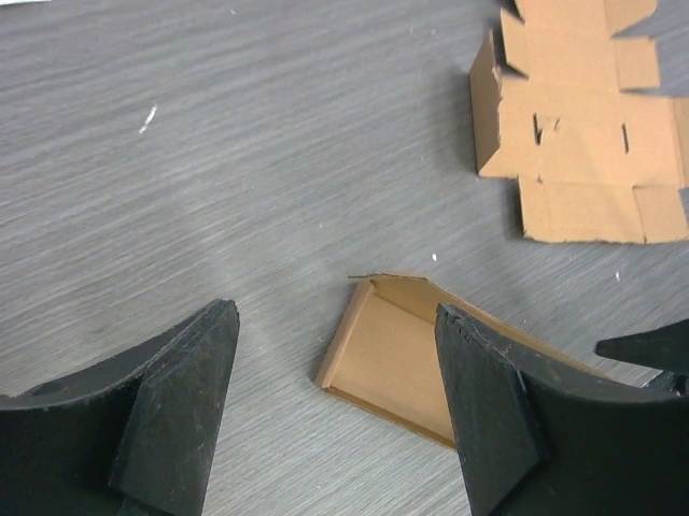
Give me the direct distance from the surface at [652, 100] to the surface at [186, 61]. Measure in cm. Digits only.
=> 45.1
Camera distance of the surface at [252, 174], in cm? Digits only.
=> 31.6
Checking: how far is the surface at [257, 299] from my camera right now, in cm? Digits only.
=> 30.4
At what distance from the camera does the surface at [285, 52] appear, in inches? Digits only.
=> 13.3
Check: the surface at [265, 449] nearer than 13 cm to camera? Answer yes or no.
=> no
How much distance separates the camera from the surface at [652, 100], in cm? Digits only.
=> 43.0
